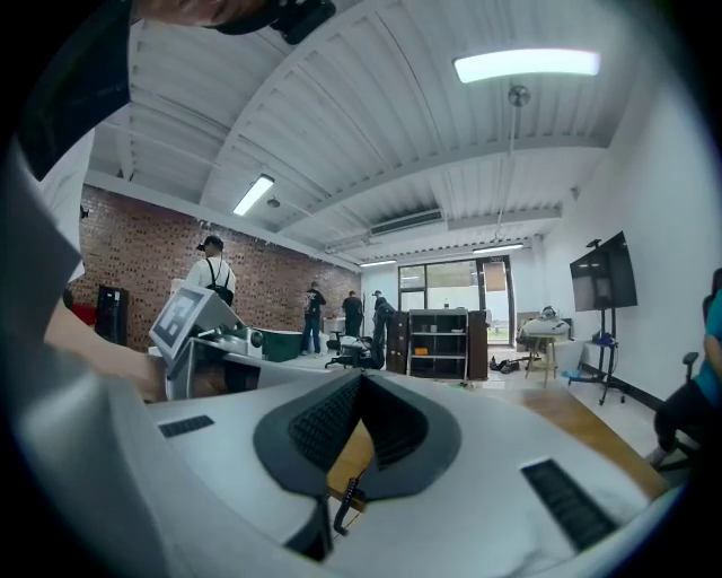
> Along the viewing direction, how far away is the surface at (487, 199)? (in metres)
2.349 m
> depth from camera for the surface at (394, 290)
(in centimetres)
503.4 cm
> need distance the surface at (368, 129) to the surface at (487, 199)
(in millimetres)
2292 mm
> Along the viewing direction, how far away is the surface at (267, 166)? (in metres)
1.936 m
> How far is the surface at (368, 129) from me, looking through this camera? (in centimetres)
147.6 cm
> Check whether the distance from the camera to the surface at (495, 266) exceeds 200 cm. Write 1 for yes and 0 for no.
1
